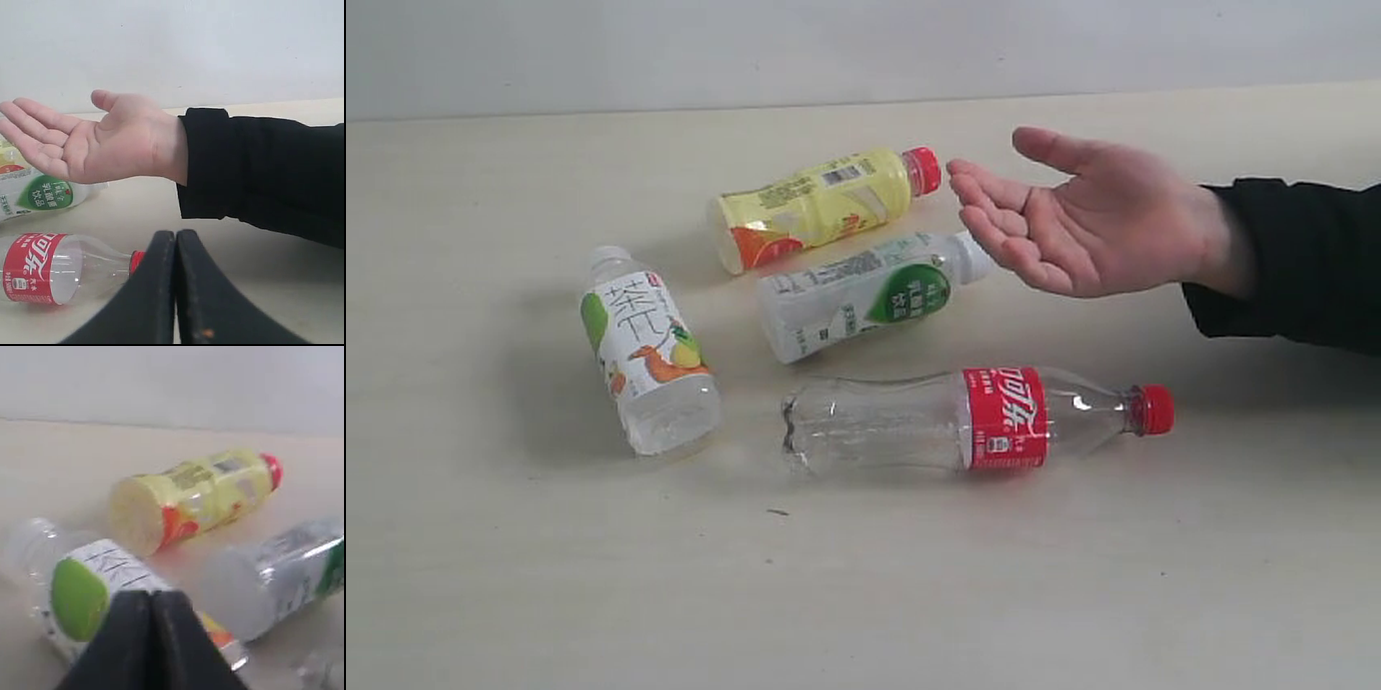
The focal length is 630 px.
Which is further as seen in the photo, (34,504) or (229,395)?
(229,395)

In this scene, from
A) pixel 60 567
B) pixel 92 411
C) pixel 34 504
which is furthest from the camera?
pixel 92 411

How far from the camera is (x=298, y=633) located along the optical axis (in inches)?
18.83

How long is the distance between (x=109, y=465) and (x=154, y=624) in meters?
0.54

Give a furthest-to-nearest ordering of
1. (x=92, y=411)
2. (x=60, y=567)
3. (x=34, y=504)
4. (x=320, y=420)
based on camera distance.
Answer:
1. (x=320, y=420)
2. (x=92, y=411)
3. (x=34, y=504)
4. (x=60, y=567)

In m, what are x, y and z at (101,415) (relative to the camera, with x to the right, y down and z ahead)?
(-0.080, -0.117, 0.717)

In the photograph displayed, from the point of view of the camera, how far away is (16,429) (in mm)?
664

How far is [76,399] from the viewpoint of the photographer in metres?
0.69

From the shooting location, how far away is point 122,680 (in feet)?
0.28

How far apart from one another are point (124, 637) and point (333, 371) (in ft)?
2.53

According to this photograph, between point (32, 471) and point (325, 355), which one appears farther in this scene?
point (325, 355)

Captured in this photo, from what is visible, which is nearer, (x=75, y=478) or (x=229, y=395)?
(x=75, y=478)

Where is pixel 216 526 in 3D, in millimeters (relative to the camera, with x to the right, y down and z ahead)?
(39, 7, 566)

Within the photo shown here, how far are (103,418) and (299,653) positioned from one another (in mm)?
372

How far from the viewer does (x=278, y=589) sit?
1.424 feet

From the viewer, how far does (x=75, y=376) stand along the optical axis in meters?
0.68

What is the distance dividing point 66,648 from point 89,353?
37.7 centimetres

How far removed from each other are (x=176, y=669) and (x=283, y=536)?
389 mm

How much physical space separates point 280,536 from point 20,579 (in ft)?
0.62

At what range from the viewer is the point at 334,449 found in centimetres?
81.3

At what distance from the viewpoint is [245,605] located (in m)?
0.44

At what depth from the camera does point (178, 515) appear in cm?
50.0

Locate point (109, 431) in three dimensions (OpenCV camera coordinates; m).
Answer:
(-0.071, -0.097, 0.711)
